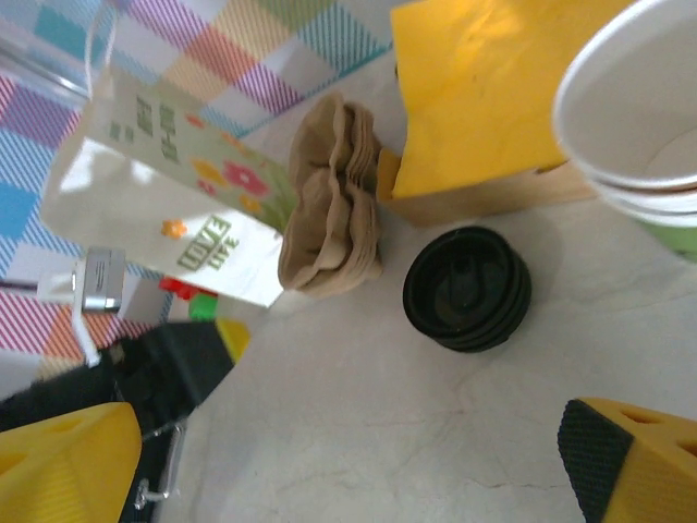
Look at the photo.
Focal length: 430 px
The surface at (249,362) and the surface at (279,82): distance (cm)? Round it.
44 cm

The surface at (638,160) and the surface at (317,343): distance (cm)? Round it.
34 cm

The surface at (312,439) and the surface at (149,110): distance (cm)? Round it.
38 cm

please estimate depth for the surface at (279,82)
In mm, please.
685 mm

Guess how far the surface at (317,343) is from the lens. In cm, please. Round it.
47 cm

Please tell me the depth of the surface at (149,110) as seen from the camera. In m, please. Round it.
0.46 m

